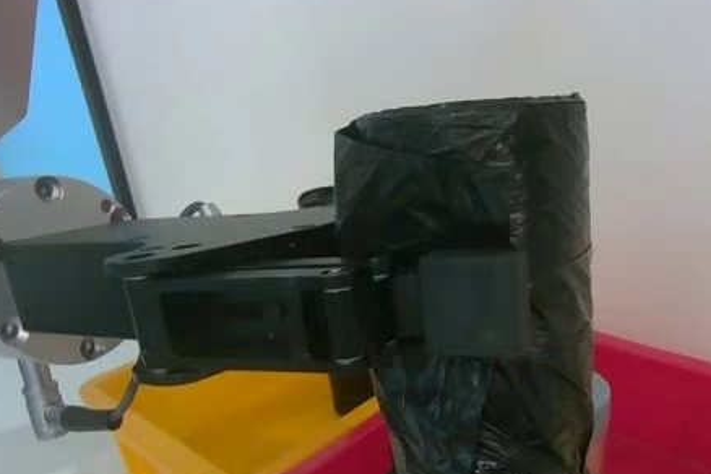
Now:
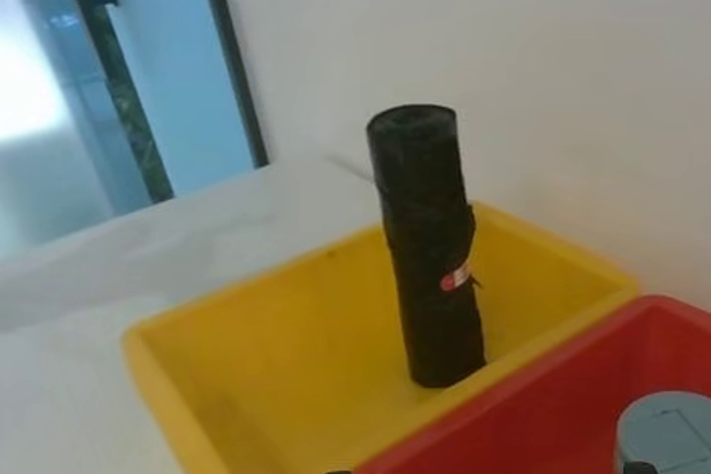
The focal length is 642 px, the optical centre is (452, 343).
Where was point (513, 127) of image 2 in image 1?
hidden
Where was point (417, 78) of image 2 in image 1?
[319, 177]
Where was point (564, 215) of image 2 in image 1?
hidden
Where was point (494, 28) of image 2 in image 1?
hidden
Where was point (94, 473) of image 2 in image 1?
out of view
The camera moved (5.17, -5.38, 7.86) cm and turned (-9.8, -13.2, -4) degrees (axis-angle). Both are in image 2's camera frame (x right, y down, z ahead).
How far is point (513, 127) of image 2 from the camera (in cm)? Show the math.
Same point in image 1: hidden, so can't triangulate
Depth ≈ 41.5 cm
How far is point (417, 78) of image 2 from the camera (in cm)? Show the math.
Same point in image 1: (319, 177)
Lens distortion: small
Without the rotation = (319, 177) rotated by (9.8, 13.2, 4) degrees = (482, 53)
Shift in x = 482 - 417 = 65 px
Pixels from centre = 482 - 452 = 30 px
Depth = (focal length · move right - pixels from centre · move ahead) / shift = (642 · 5.17 - 30 · 7.86) / 65 = (3319.14 - 235.8) / 65 = 3083.34 / 65 = 47.4 cm
